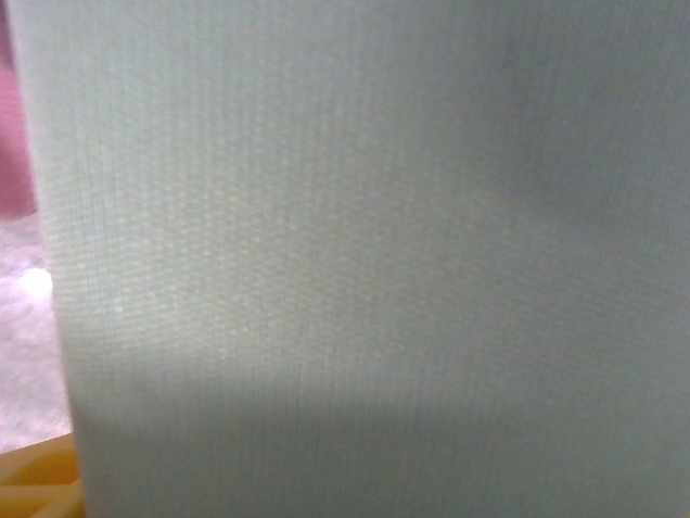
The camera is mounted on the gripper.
(1) how far away is pixel (247, 436) from the camera in this shot
Roughly is fine.
Solution: About 5 centimeters.
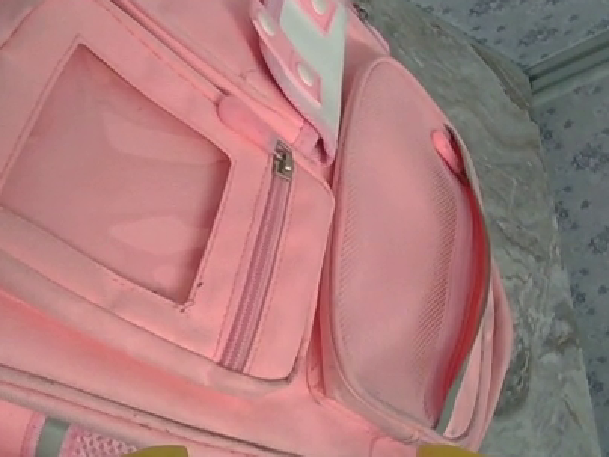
(2) how far away is pixel (208, 11) from the camera in this shot
Roughly is fine.
Solution: About 27 centimeters.
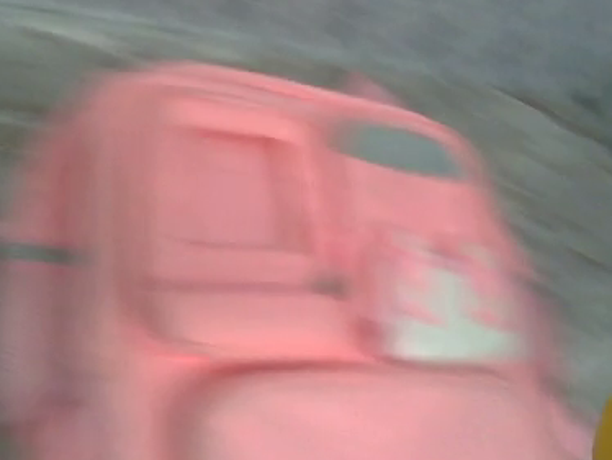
(3) how far away is pixel (549, 266) from the camera in this shot
Roughly is fine.
Solution: About 63 centimeters.
